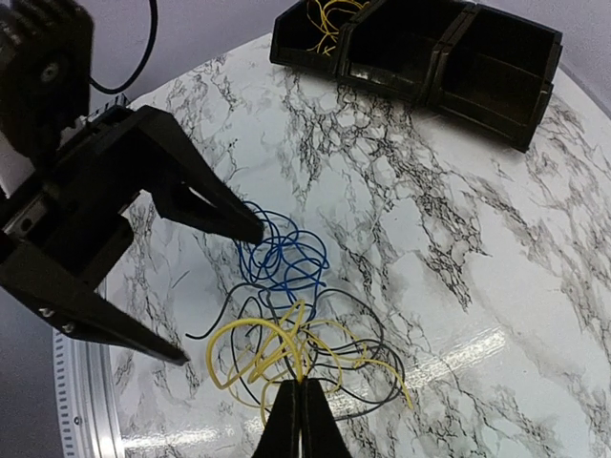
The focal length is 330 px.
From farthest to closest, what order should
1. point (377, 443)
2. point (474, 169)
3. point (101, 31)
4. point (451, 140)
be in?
point (101, 31)
point (451, 140)
point (474, 169)
point (377, 443)

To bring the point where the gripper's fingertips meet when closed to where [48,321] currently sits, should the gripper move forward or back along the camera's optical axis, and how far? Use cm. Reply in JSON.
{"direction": "forward", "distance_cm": 2.3}

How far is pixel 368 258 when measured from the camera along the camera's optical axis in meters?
0.303

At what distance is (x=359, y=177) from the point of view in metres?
0.344

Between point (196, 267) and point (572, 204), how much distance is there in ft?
1.356

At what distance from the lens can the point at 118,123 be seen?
14.7 cm

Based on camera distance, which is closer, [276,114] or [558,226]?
[558,226]

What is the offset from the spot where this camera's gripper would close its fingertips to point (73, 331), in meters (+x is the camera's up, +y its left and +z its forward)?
(0.002, 0.108, 0.032)

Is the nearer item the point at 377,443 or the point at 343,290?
the point at 377,443

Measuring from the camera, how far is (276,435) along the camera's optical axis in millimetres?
64

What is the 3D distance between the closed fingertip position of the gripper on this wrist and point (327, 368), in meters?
0.189

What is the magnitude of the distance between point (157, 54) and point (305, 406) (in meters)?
0.685

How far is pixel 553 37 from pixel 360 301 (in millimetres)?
391

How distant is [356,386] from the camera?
254mm

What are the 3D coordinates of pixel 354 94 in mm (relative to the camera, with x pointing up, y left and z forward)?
(171, -74, 402)

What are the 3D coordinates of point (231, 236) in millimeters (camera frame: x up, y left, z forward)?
(-5, 33, 164)

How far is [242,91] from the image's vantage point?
0.471m

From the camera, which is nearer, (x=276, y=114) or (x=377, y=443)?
(x=377, y=443)

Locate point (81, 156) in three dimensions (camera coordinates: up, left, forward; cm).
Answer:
(3.1, 9.8, 12.5)

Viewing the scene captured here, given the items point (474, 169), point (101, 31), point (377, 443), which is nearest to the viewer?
point (377, 443)

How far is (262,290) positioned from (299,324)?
0.052 meters

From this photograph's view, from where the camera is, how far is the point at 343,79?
1.249 ft

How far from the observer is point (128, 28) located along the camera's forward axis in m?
0.495

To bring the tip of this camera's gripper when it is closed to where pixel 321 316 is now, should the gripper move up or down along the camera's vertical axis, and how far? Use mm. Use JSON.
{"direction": "down", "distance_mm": 29}

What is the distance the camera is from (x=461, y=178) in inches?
12.18

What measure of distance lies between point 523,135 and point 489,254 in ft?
0.414

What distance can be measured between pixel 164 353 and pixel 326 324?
196 mm
